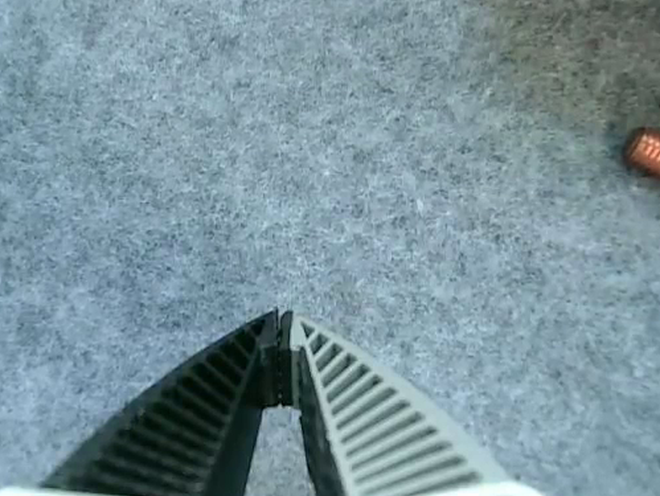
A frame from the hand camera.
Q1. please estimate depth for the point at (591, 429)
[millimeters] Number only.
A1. 139

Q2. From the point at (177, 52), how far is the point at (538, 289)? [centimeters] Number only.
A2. 10.5

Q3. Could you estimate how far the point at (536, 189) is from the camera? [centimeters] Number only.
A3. 14.4

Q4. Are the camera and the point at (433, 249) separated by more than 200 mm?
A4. nope

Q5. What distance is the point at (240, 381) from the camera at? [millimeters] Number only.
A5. 108

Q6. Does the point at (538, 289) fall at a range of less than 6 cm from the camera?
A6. nope

